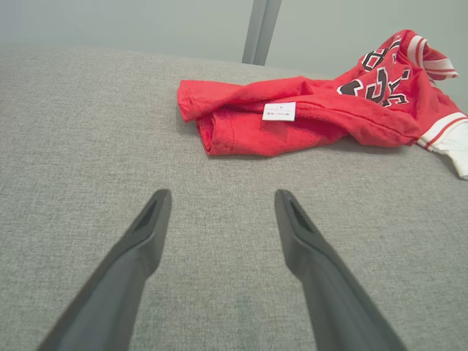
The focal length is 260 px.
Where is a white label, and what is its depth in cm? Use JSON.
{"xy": [279, 112], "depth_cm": 21.4}
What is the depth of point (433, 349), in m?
0.143
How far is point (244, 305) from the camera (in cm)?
14.4
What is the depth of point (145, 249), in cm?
7.9
